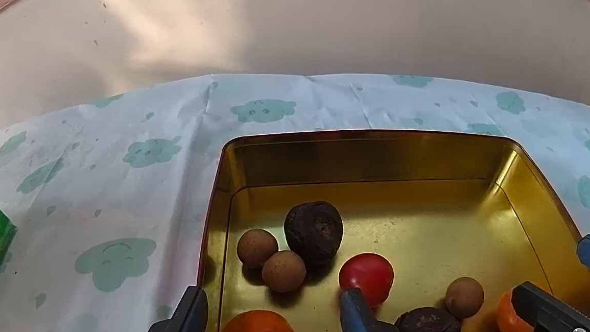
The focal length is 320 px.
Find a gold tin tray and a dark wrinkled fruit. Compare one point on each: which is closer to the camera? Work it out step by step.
Gold tin tray: pixel (373, 157), depth ~ 22.2 cm
Dark wrinkled fruit: pixel (314, 231), depth ~ 18.2 cm
Depths: 18.2 < 22.2
Closer: dark wrinkled fruit
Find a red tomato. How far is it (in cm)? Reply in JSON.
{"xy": [368, 277], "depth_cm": 16.1}
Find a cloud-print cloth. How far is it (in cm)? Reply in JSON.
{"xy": [108, 193], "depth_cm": 25.5}
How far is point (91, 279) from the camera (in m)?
0.20
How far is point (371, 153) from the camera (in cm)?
21.9
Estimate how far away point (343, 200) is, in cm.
23.0
